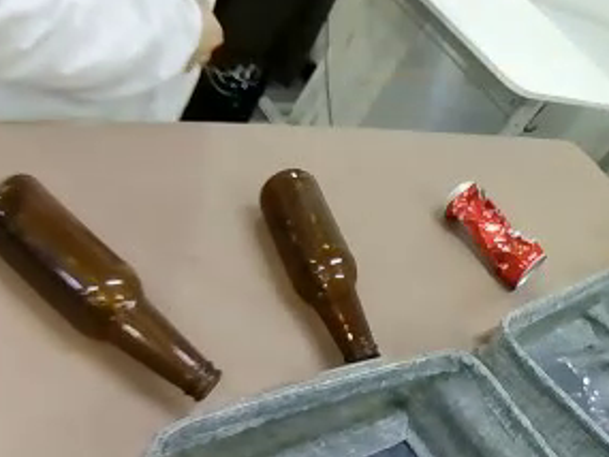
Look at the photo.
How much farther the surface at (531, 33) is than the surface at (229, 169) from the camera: 112.5 cm.
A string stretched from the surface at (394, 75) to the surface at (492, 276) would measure 172.3 cm.
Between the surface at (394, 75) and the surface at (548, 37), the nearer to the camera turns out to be the surface at (548, 37).
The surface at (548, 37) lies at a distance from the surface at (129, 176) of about 155.1 cm.
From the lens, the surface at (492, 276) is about 80.4 cm away.
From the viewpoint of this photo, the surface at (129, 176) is 64.5 cm away.
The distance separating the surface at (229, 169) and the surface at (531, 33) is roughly 136.0 cm.
